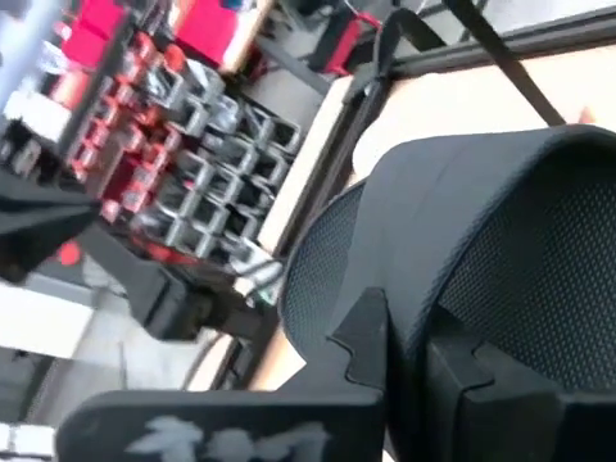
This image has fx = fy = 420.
### Say the depth of the spot at pixel (589, 338).
A) 15 mm B) 59 mm C) 30 mm D) 116 mm
D

### Could you work out the distance between the spot at pixel (245, 331) and the spot at pixel (220, 318)?
A) 40 mm B) 78 mm
A

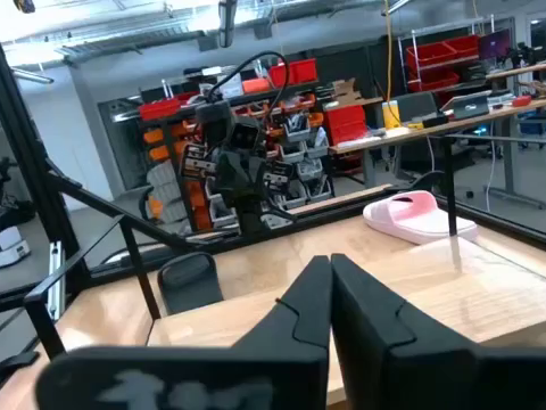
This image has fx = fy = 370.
### Say the depth of the spot at pixel (532, 208).
A) 2643 mm B) 1384 mm
A

### Could you work out the distance between the spot at pixel (216, 24) and the spot at pixel (175, 138)?
A) 1437 mm B) 8873 mm C) 4836 mm D) 2636 mm
D

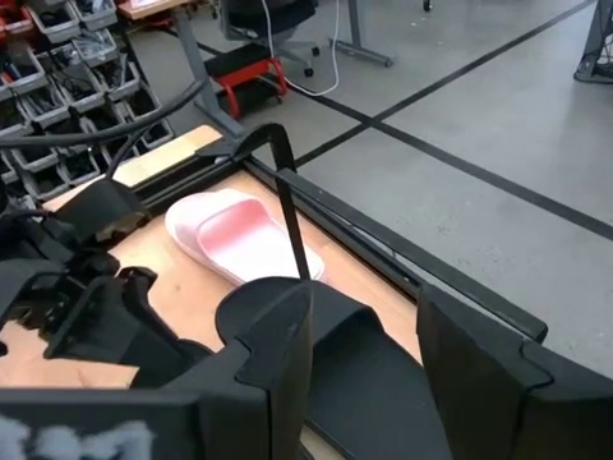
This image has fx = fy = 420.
### Say the depth of the spot at pixel (106, 329).
A) 157 mm B) 492 mm C) 278 mm
C

### Could you work out the distance between the spot at pixel (155, 83) and the spot at pixel (382, 68)?
A) 4757 mm B) 7986 mm C) 1688 mm D) 2833 mm
C

